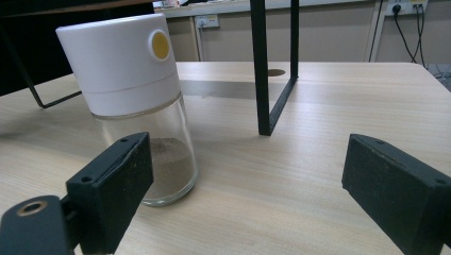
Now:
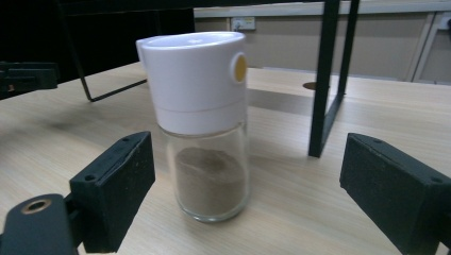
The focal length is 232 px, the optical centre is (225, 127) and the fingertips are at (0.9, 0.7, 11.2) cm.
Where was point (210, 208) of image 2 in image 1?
[156, 191]
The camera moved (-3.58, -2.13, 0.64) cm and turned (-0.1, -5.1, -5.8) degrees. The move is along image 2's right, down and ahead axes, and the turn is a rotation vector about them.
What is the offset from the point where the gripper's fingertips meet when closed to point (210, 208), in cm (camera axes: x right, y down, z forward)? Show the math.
Same point in image 1: (156, 191)
Lens distortion: small
Without the rotation = (156, 191) rotated by (0.1, 5.1, 5.8) degrees = (172, 183)
Shift in x = 172 − 210 = -38 px
Pixels from centre = 172 − 225 = -53 px
Depth = (focal length × move right − pixels from centre × move ahead) ÷ shift = (232 × (-3.58) − (-53) × 0.64) ÷ (-38) = (-830.56 − (-33.92)) ÷ (-38) = -796.64 ÷ (-38) = 21.0 cm
Right of the camera = (x − centre x) × depth ÷ focal length = (210 − 225) × 21.0 ÷ 232 = -1.4 cm
Down from the camera = (y − centre y) × depth ÷ focal length = (208 − 127) × 21.0 ÷ 232 = 7.3 cm
Offset = (right, down, depth) − fingertips = (-1.4, 7.3, 21.0) − (0.9, 0.7, 11.2) = (-2.3, 6.6, 9.8) cm
Would closing now pinch that exact spot? no
